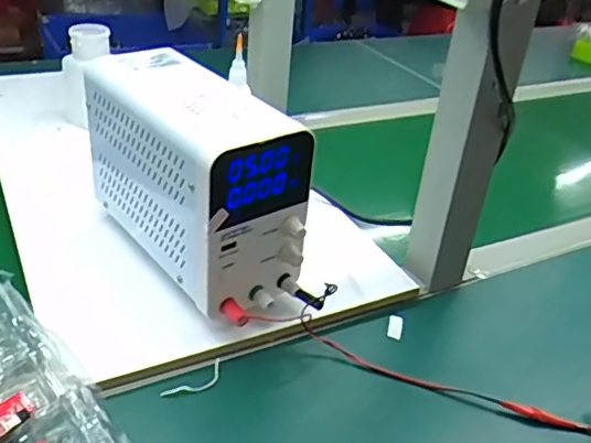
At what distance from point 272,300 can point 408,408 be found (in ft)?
0.41

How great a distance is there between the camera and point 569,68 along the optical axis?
1.62 m

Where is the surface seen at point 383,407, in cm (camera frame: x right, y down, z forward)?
(6.3, 13.4, 44.5)

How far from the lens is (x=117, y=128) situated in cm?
48.9

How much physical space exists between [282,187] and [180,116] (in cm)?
8.7

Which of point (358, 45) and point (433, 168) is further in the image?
point (358, 45)

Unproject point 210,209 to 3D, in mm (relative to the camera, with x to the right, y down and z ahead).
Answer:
(-56, -8, 406)

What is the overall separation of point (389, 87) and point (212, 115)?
863 millimetres

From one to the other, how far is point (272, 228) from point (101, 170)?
0.579 ft

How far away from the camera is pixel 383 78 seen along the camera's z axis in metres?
1.26

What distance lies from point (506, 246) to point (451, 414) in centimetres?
32.0

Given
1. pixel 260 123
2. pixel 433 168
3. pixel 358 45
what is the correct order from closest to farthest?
1. pixel 260 123
2. pixel 433 168
3. pixel 358 45

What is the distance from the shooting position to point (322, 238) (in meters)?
0.62

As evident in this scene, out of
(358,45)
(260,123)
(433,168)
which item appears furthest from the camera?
(358,45)

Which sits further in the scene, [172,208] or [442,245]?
[442,245]

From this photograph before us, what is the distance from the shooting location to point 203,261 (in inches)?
17.10

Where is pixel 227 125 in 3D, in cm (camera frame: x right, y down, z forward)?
(-4.6, -6.6, 42.1)

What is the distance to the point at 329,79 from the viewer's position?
152.8 centimetres

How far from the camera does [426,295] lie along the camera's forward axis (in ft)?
1.80

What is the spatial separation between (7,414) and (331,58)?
1.27 metres

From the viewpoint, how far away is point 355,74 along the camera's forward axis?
4.581 feet

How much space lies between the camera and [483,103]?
0.46 m
